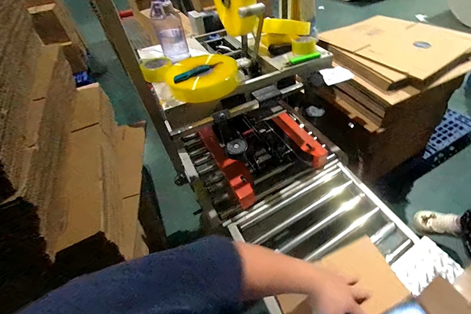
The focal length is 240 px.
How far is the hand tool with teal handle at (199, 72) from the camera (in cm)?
80.5
